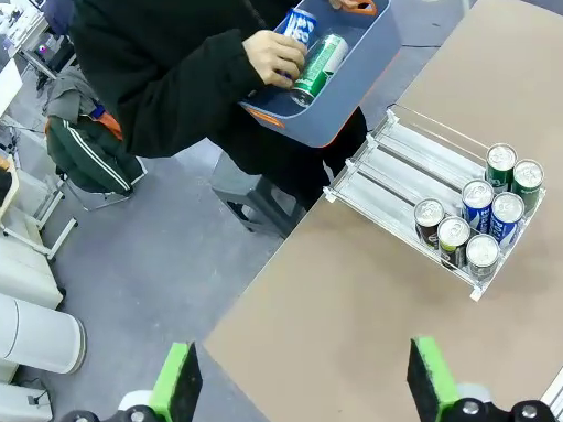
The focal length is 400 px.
1. How distant is pixel (553,182) from pixel (375,99)?
A. 2.19 metres
B. 1.47 metres
B. 1.47 metres
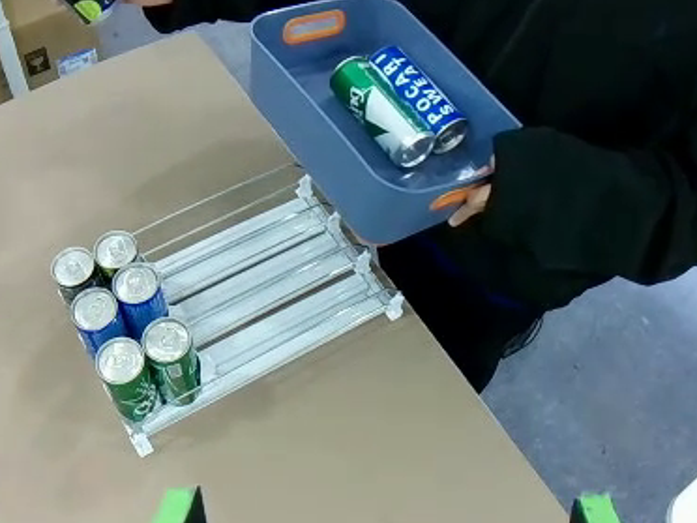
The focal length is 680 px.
2. How distant is pixel (70,64) from pixel (319,19)?
A. 0.90 metres
B. 1.70 metres
B. 1.70 metres
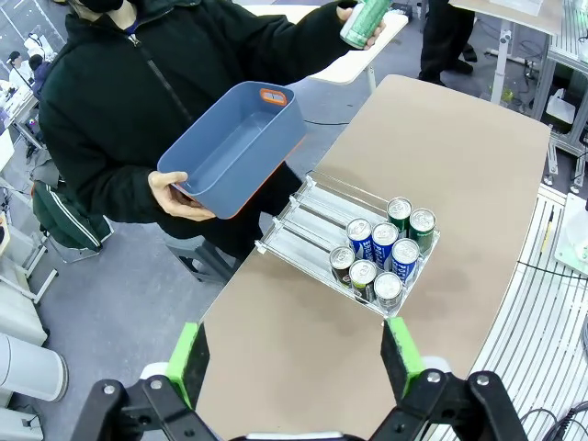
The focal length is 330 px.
3. How distant is pixel (138,325) from pixel (535,118)?
A. 2.76 metres
B. 1.51 metres
C. 5.03 metres
D. 9.19 metres
A. 2.76 metres
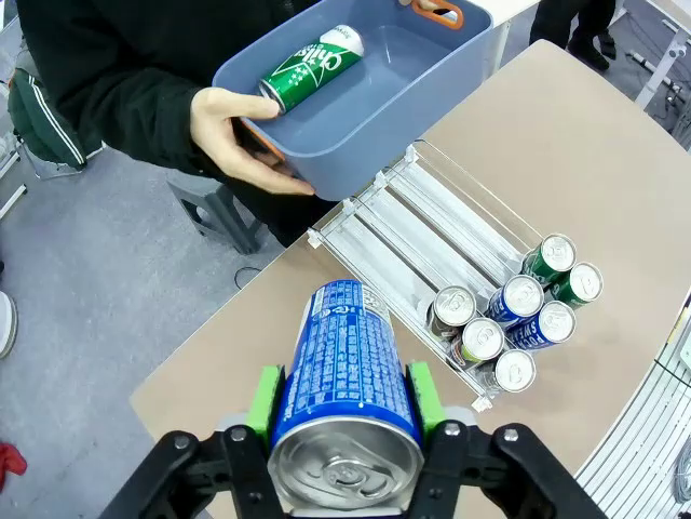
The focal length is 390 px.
4. How distant is pixel (380,231) from pixel (111,280)?
A. 1.55 metres
B. 1.05 metres
A. 1.55 metres
